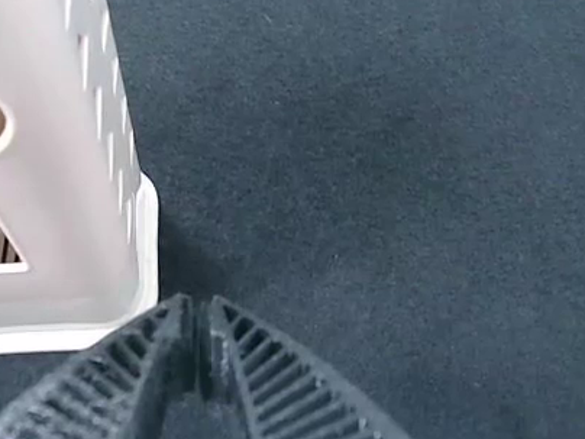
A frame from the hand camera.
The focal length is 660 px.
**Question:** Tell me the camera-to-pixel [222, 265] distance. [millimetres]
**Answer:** 214 mm

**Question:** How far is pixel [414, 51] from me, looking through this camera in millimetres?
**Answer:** 263 mm

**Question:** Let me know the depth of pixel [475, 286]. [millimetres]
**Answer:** 217 mm

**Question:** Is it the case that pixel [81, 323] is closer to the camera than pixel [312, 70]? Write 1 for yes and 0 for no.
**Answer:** 1

